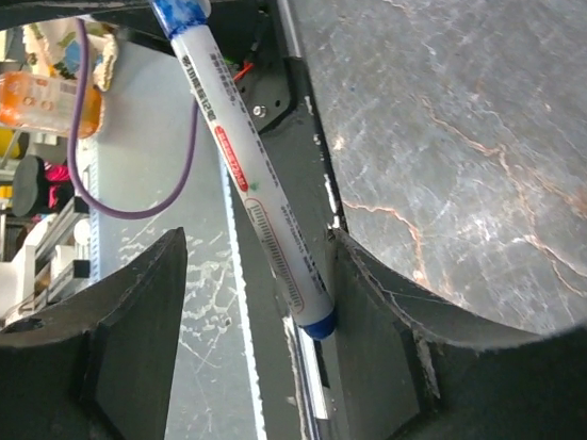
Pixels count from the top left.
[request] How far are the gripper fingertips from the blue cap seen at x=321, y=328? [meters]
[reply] Roughly 0.038 m.
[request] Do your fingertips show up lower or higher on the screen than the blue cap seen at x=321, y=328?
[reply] Higher.
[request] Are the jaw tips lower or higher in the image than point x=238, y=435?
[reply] Higher.
